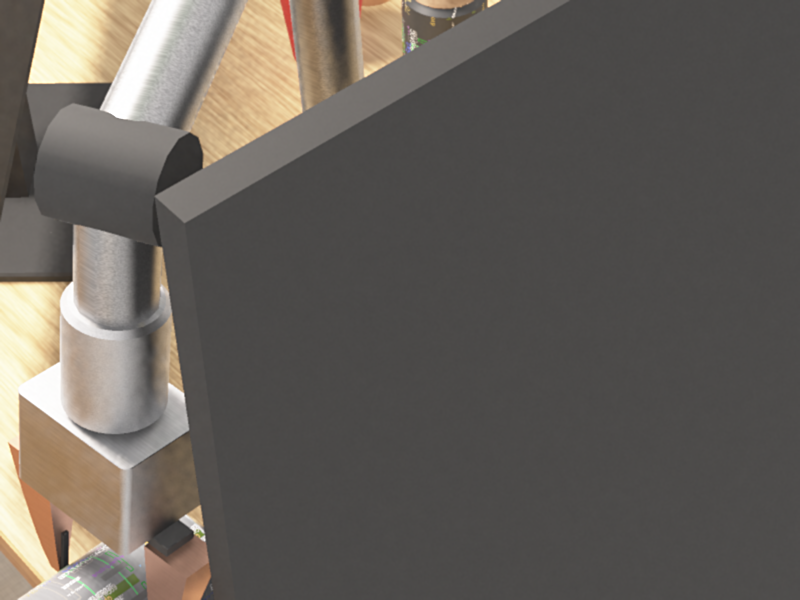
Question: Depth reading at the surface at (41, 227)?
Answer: 1.49 m.

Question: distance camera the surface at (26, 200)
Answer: 1.52 m.

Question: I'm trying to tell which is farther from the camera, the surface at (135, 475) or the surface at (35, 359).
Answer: The surface at (35, 359).

